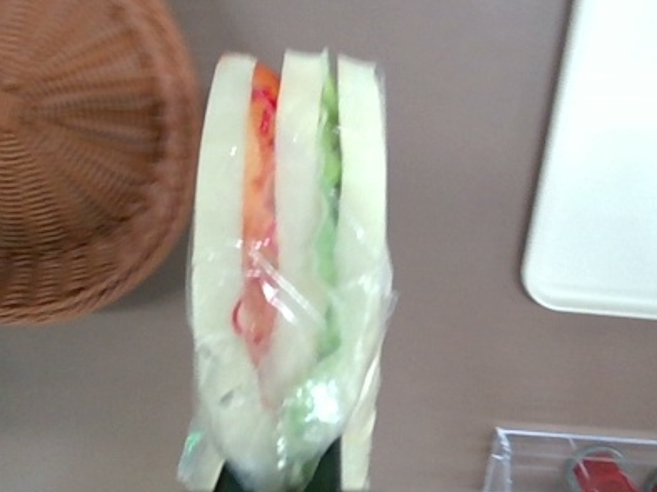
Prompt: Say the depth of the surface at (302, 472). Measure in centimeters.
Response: 13.2 centimeters.

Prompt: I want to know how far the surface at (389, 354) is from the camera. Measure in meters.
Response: 0.534 meters.

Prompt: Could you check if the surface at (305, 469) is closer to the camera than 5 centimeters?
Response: Nope.

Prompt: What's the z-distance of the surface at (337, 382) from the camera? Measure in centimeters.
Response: 13.5 centimeters.

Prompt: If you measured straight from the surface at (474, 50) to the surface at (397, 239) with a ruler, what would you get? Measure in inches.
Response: 5.9 inches.

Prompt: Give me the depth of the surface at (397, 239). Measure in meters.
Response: 0.498 meters.

